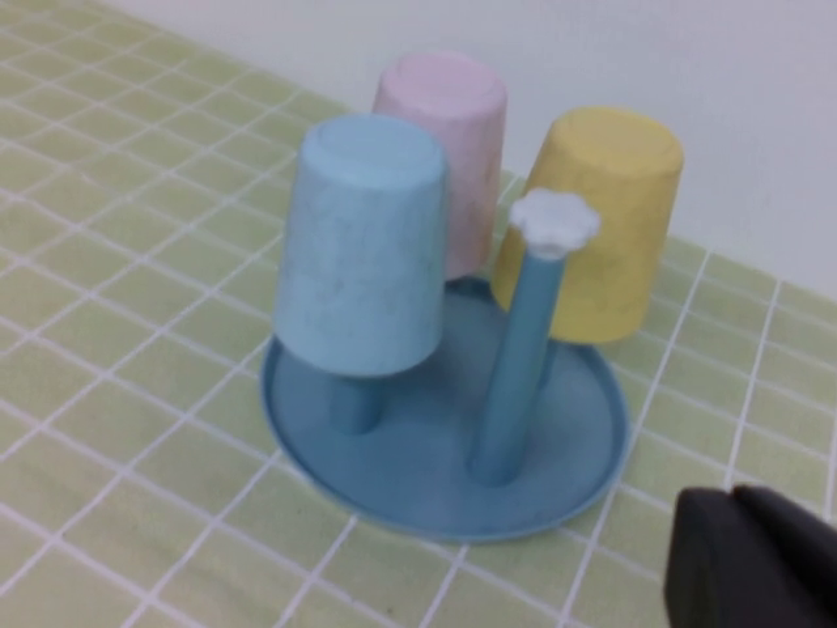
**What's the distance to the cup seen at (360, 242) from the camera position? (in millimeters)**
Around 297 millimeters

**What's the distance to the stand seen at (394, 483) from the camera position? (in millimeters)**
Around 369 millimeters

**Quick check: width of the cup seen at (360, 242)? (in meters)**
Around 0.064 meters

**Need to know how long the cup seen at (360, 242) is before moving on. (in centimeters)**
Around 10.7 centimeters

